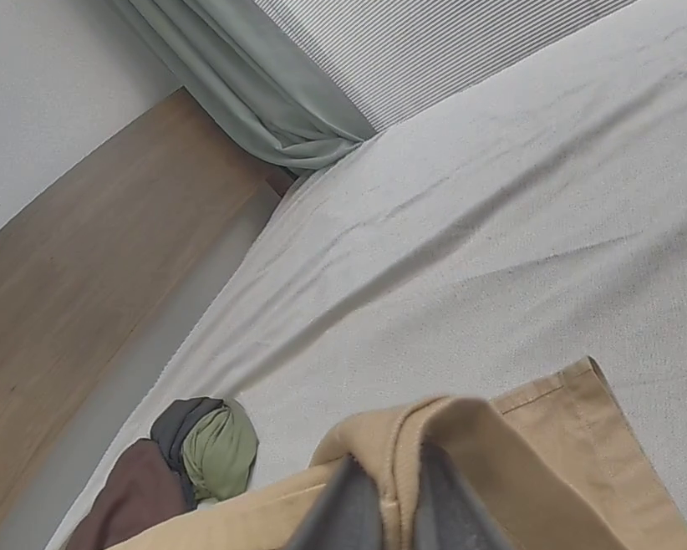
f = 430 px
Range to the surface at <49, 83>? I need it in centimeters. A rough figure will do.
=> around 100 cm
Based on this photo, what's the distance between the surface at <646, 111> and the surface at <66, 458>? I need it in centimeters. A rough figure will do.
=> around 120 cm
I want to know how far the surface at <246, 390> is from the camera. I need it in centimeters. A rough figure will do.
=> around 63 cm
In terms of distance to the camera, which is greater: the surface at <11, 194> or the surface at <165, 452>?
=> the surface at <11, 194>
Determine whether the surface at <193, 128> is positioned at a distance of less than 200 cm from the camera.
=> yes
